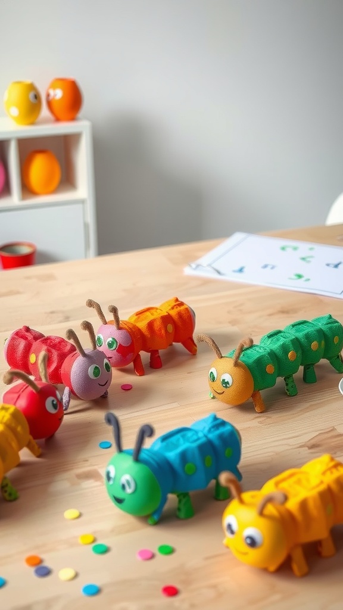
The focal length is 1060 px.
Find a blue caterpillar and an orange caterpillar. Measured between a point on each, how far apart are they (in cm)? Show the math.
Blue caterpillar: pixel (171, 466), depth ≈ 90.0 cm
Orange caterpillar: pixel (145, 333), depth ≈ 111.5 cm
Offset in the image plane ≈ 11.1 cm
Depth offset = 111.5 - 90.0 = 21.5 cm
Total distance = √(offset in the image plane² + depth offset²) = √(11.1² + 21.5²) = 24.2 cm
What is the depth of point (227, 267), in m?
1.371
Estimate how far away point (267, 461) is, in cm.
97.2
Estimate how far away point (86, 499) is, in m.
0.932
